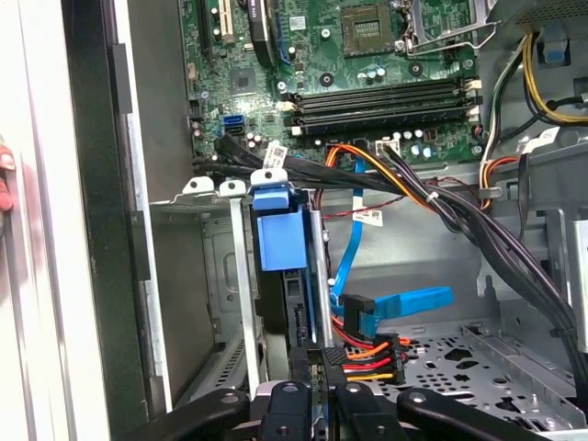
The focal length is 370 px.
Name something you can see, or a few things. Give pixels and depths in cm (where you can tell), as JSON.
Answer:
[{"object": "power wire", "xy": [372, 359]}, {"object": "board", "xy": [367, 47], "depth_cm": 30.5}, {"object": "perforated floor", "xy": [478, 353], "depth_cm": 27.3}, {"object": "blue wire", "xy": [404, 301]}]

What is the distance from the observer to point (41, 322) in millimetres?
346

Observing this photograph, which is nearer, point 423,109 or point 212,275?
point 423,109

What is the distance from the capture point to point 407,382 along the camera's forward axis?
0.239 meters

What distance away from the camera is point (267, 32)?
0.247 m

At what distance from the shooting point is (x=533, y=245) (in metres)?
0.249

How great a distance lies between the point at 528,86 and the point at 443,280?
16.9 centimetres

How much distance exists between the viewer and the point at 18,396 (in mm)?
348

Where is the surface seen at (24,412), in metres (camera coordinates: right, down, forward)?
(-0.258, 0.181, 0.348)

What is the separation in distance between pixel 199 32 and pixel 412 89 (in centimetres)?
18.6

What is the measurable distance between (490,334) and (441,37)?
251 millimetres

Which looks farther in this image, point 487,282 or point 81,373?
point 81,373

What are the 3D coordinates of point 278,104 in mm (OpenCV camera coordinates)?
(-11, -102, 310)

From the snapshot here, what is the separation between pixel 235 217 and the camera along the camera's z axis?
0.175m

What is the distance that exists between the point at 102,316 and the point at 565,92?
381 millimetres

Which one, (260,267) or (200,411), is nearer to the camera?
(200,411)

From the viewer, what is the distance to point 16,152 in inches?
13.52

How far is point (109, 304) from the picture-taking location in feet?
0.524
